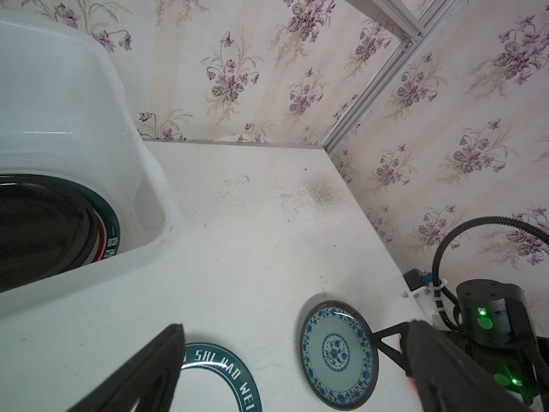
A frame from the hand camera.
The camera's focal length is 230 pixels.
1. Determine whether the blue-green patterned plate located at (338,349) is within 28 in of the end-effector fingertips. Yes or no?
yes
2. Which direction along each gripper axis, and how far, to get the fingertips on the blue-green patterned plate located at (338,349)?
It's 71 mm to the right, 320 mm down and 197 mm forward in the gripper's frame.
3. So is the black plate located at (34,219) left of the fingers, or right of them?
Left, as far as I can tell.
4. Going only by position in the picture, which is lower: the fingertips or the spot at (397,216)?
The fingertips are lower in the picture.
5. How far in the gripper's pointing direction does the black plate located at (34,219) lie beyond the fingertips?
Still 173 mm.
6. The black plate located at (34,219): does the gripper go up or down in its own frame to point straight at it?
In gripper coordinates, the vertical direction toward the black plate located at (34,219) is down.
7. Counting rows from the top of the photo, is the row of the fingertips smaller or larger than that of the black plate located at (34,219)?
The row number is larger for the fingertips.
